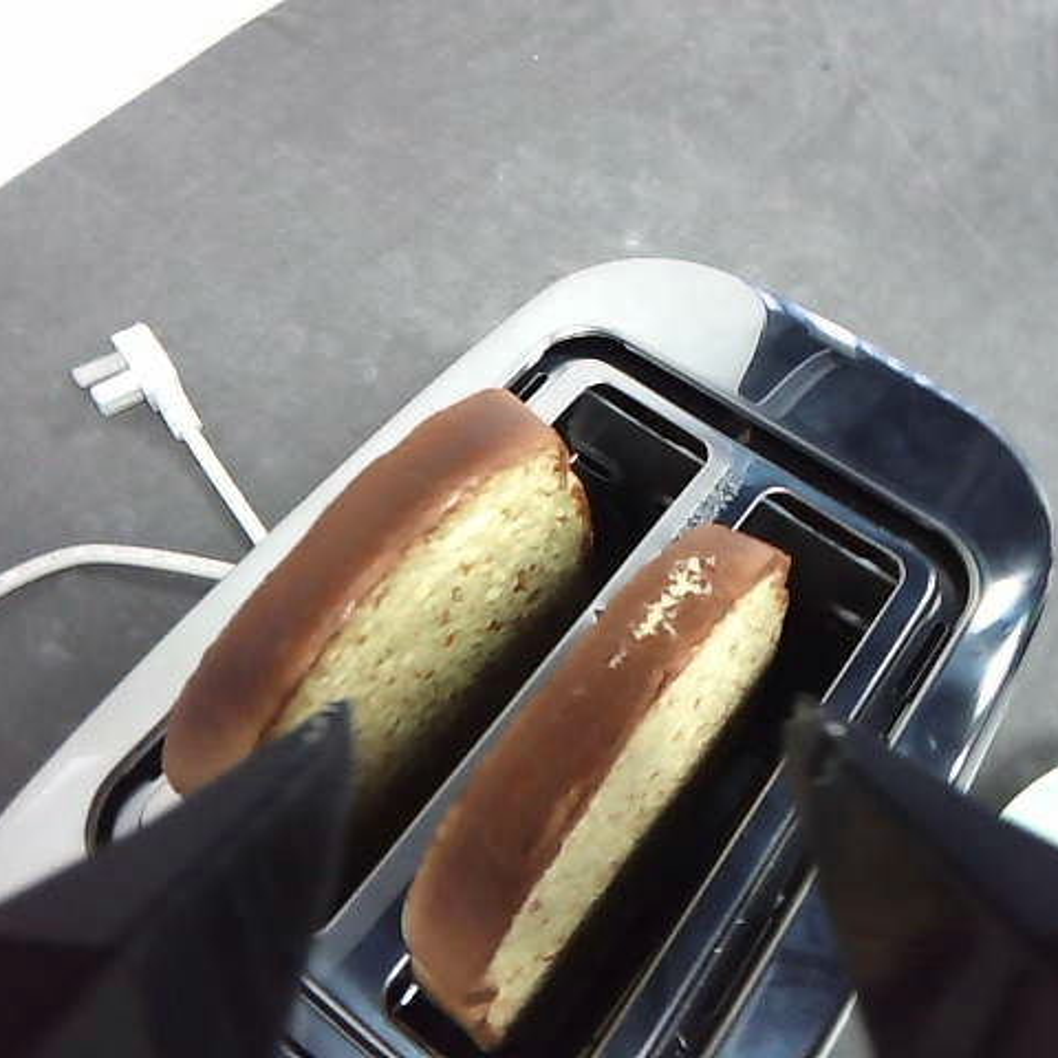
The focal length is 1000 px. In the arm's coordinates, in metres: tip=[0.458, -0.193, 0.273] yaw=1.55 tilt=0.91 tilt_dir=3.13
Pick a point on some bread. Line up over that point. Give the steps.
Bread: at (583, 772)
Going straight down, the gripper lands at: (574, 782)
Error right in the image ≈ 0.001 m
Error up in the image ≈ 0.002 m
Image right, in the arm's axes = (cos(yaw), sin(yaw)) = (cos(1.55), sin(1.55)) = (0.021, 1.000)
Image up, in the arm's axes = (-sin(yaw), cos(yaw)) = (-1.000, 0.021)
Move = error right × image right + error up × image up = 0.001 × (0.021, 1.000) + 0.002 × (-1.000, 0.021) = (-0.002, 0.001) m
Goal = tip + move = (0.458, -0.193) + (-0.002, 0.001) = (0.456, -0.192) m
Length of the move = √((-0.002)² + 0.001²) = 0.002 m
Lined up before the move (within 0.02 m)? 0.002 < 0.02, so yes
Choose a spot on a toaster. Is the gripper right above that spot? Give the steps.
Toaster: at (704, 402)
Going straight down, the gripper lands at: (574, 782)
Error right in the image ≈ 0.032 m
Error up in the image ≈ 0.110 m
Image right, in the arm's axes = (cos(yaw), sin(yaw)) = (cos(1.55), sin(1.55)) = (0.021, 1.000)
Image up, in the arm's axes = (-sin(yaw), cos(yaw)) = (-1.000, 0.021)
Move = error right × image right + error up × image up = 0.032 × (0.021, 1.000) + 0.110 × (-1.000, 0.021) = (-0.109, 0.034) m
Goal = tip + move = (0.458, -0.193) + (-0.109, 0.034) = (0.349, -0.159) m
Length of the move = √((-0.109)² + 0.034²) = 0.114 m
Lined up (within 0.02 m)? 0.114 ≥ 0.02, so no
